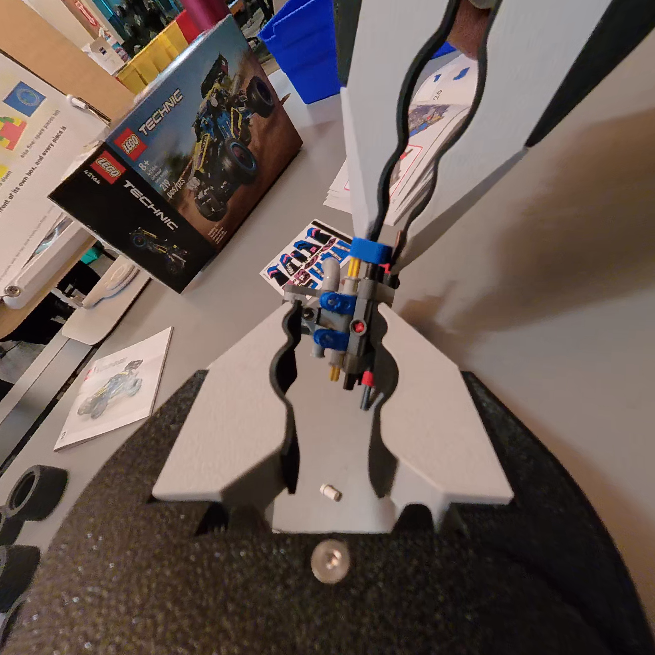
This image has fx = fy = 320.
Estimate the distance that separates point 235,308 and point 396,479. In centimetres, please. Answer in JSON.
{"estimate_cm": 27.4}
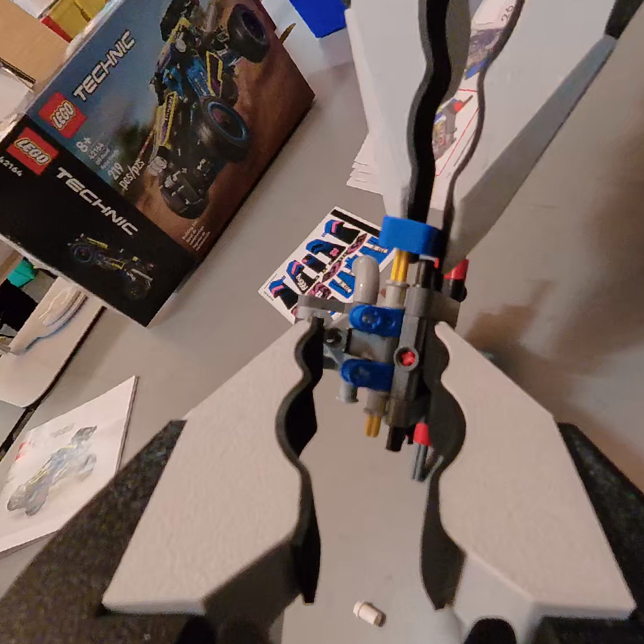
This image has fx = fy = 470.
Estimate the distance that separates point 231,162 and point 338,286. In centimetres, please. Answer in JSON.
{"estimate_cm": 18.7}
